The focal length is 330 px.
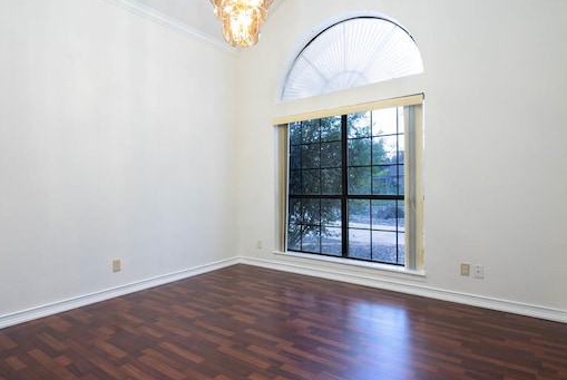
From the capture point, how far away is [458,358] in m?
2.21

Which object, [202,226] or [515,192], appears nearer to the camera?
[515,192]

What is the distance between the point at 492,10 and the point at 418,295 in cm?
272

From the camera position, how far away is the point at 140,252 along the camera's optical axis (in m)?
3.58

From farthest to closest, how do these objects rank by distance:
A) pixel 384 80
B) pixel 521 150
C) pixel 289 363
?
pixel 384 80
pixel 521 150
pixel 289 363

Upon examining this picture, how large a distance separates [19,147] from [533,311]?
455cm

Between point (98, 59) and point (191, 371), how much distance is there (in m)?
3.01

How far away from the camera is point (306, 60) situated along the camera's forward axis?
14.7 feet

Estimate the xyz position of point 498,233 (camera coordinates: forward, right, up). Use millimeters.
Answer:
(3101, 1890, -387)

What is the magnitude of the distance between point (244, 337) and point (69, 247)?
1.87m

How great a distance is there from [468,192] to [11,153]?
402 centimetres

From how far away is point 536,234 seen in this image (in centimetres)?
296

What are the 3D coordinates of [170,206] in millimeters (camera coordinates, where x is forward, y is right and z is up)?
(3927, -1371, -204)

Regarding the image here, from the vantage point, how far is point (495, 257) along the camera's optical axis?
311 centimetres

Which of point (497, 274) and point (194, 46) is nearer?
point (497, 274)

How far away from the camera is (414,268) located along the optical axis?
3.56m

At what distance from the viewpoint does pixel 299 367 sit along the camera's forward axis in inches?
80.6

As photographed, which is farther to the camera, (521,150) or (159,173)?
(159,173)

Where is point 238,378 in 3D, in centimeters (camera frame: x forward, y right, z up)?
(191, -26, -109)

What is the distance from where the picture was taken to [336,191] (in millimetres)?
4256

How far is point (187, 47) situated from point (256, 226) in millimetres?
2546

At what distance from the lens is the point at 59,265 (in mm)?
2900

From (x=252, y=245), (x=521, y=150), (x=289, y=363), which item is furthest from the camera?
(x=252, y=245)
